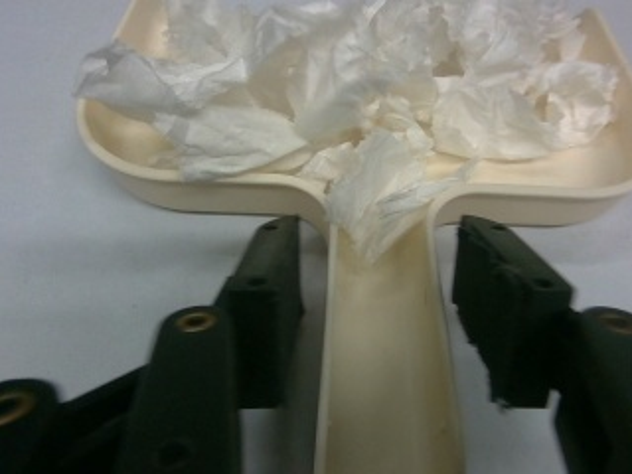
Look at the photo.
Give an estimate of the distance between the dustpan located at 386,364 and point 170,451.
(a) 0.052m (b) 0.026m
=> a
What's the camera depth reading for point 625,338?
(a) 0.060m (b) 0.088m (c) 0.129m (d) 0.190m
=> a
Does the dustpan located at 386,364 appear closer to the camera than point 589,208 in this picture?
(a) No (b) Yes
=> b
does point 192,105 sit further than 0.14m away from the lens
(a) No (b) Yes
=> a
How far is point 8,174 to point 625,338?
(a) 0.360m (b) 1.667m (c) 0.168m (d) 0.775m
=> c
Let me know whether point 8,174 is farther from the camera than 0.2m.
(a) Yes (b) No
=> b
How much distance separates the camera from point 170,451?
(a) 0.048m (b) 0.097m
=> a
